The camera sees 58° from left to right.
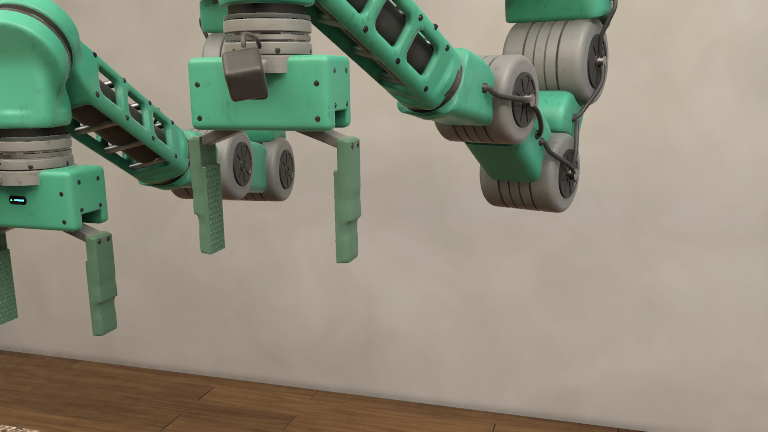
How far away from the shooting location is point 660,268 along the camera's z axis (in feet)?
7.871

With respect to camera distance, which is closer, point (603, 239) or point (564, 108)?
point (564, 108)

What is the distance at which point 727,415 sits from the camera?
243.1 centimetres

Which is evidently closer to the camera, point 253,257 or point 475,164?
point 475,164

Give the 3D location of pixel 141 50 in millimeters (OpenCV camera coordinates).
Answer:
(-998, -681, 2828)

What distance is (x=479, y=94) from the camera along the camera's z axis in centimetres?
70.9

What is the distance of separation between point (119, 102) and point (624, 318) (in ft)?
7.086

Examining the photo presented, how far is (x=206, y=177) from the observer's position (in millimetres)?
532

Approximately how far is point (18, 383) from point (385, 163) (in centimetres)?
189.7

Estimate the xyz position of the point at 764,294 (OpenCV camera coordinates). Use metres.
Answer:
(1.284, 0.265, 2.317)

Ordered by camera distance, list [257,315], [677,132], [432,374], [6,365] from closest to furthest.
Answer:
[677,132] < [432,374] < [257,315] < [6,365]

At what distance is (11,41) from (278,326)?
2.418m

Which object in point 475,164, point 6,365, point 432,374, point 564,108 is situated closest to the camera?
point 564,108

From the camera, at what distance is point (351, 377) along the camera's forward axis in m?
2.842

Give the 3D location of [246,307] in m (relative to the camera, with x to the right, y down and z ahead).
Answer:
(-0.585, 0.389, 2.924)

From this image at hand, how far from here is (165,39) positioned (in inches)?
109.67

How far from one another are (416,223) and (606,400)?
0.963m

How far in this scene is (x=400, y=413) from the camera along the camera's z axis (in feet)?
8.822

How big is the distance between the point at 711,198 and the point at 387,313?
125.1 cm

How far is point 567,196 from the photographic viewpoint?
89.2 cm

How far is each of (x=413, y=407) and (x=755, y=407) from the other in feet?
4.037

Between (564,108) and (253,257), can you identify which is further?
(253,257)

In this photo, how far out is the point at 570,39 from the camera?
0.885 metres
